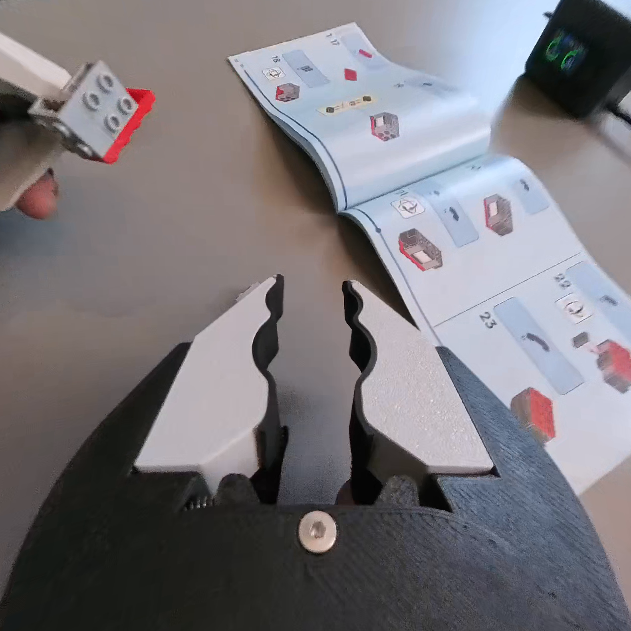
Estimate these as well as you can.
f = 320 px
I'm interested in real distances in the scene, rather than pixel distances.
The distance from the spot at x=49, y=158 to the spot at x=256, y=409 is 6 inches.
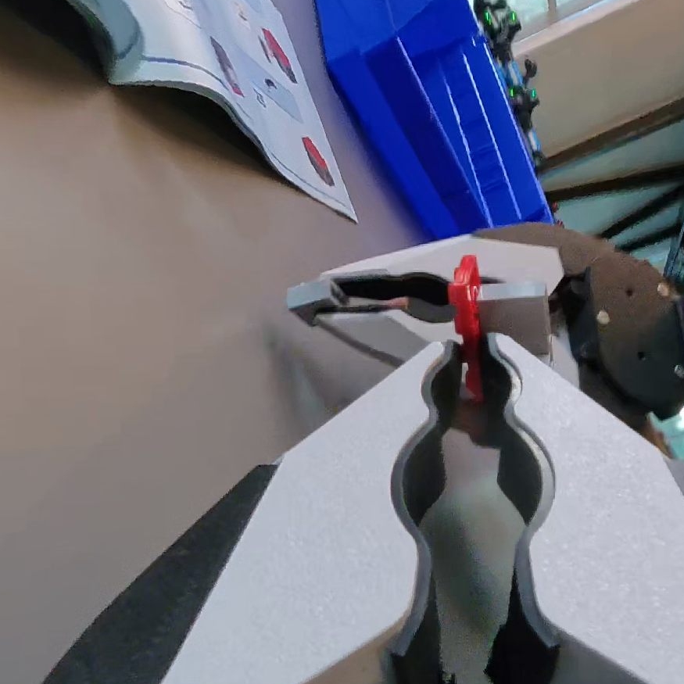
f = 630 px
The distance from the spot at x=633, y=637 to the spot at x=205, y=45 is 9 inches.
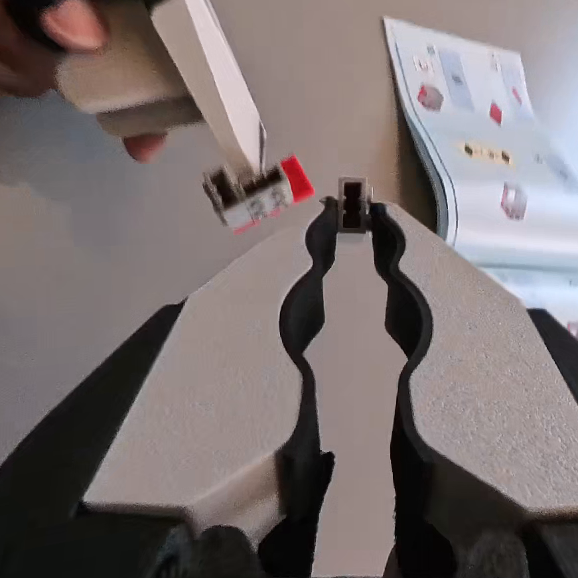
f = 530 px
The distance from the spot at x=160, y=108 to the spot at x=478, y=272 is 6 inches.
